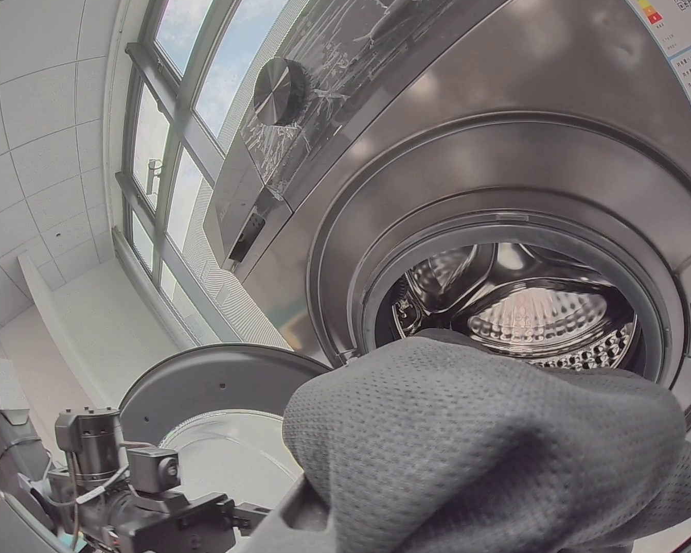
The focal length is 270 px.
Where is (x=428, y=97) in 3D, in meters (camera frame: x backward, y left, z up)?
(-0.153, -0.053, 0.119)

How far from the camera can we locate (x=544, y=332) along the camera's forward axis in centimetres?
43.7

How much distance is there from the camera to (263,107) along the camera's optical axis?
212 mm

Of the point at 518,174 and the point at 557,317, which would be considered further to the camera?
the point at 557,317

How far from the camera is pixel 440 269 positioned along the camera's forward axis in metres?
0.543

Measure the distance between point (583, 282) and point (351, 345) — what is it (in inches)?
16.81

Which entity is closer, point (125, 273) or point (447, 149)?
point (447, 149)

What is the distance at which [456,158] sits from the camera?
6.67 inches

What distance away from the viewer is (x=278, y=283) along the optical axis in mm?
359

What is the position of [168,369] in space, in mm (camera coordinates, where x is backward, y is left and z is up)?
(-305, 234, -120)

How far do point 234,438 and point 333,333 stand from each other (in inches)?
7.54

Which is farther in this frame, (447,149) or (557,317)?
(557,317)

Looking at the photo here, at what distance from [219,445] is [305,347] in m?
0.188

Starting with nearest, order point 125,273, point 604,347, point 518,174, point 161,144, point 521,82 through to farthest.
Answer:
point 521,82 < point 518,174 < point 604,347 < point 161,144 < point 125,273

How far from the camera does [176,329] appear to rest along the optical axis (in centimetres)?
313.3

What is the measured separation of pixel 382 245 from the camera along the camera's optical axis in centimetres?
24.6

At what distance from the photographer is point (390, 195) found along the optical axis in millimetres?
215

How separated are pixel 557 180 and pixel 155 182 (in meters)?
2.718

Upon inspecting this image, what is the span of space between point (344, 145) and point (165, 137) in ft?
7.046

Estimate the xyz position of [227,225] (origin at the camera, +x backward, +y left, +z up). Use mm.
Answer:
(-348, 161, 70)

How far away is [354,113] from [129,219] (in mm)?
3828

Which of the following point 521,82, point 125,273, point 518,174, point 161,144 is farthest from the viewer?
point 125,273

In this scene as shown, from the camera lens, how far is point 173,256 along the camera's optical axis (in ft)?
8.257
